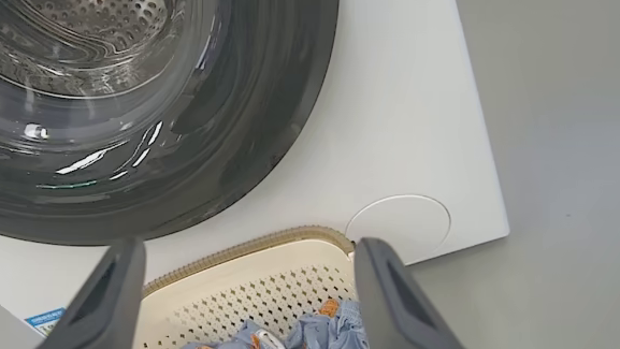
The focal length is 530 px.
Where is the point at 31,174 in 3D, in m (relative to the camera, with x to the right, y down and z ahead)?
(-0.247, 0.000, 0.446)

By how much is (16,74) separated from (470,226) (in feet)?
1.504

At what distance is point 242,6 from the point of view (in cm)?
36.3

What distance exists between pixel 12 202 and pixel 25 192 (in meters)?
0.017

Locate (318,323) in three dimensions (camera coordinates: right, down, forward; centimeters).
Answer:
(0.7, 13.7, 50.0)

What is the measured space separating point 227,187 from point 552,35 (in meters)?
0.593

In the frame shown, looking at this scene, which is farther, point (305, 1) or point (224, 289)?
point (224, 289)

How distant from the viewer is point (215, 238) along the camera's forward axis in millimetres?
543

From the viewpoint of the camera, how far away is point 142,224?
0.470 meters

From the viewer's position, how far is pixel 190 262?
0.563 meters

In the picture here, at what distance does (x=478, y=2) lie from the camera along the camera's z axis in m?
0.965

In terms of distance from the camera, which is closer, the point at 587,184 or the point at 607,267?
the point at 607,267

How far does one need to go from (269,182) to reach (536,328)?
10.73 inches

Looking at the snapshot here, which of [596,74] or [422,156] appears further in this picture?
[596,74]

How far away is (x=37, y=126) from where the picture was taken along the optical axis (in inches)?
18.29

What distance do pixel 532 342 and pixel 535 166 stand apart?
22.3 centimetres

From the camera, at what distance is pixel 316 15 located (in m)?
0.351

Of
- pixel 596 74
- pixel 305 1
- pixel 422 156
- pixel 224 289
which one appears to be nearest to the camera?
pixel 305 1

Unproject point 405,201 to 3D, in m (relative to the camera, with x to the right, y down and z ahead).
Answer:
(0.089, 0.025, 0.529)

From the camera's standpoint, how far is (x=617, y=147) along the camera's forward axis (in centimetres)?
62.5

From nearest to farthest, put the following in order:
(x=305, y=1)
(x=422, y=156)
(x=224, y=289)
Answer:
(x=305, y=1)
(x=422, y=156)
(x=224, y=289)

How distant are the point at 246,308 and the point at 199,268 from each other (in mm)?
72

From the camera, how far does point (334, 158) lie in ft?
1.604
